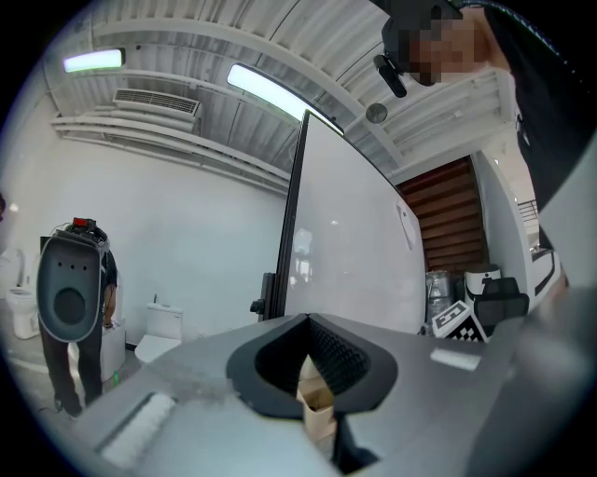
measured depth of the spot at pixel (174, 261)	1.29 m
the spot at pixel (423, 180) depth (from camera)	1.57 m
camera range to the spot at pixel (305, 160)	0.33 m
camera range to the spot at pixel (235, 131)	1.48 m
